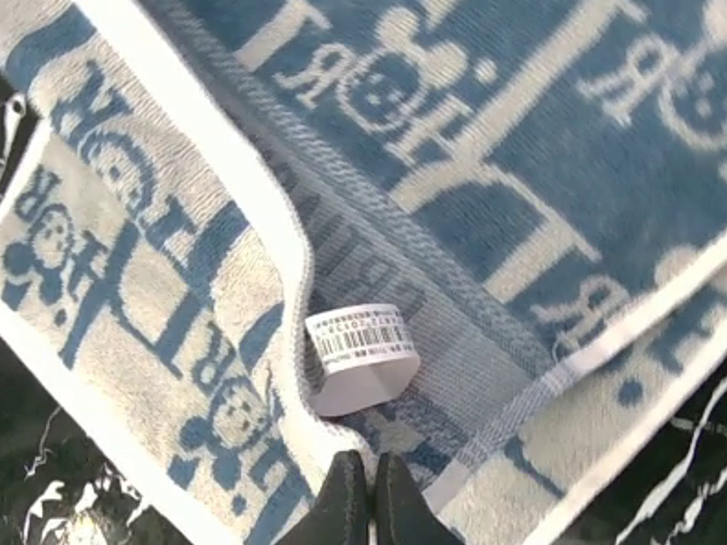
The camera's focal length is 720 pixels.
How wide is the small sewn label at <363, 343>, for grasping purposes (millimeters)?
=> It measures about 23 millimeters.
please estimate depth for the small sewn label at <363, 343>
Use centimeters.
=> Roughly 17.5 centimeters from the viewpoint.
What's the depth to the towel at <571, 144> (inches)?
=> I'd say 7.9 inches.
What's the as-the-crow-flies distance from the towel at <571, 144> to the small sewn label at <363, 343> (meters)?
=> Somewhere around 0.084 meters.
